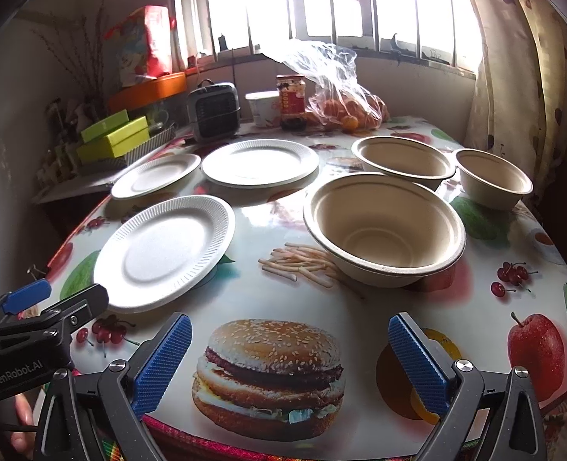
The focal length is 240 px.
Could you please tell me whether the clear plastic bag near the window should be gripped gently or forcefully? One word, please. Gently
Looking at this photo, what's the depth of the red-labelled jar seen at (292, 101), in mm? Just the number. 475
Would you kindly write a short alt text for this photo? A gripper with blue pads reaches over a table with a food-print covering, set with white plates and beige bowls.
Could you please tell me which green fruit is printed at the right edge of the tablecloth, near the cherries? The fruit printed there is actually a red apple, not a green one.
How much farther from the viewer is the spot at pixel (363, 82) than the small grey heater seen at (214, 111), in mm? Just the number. 155
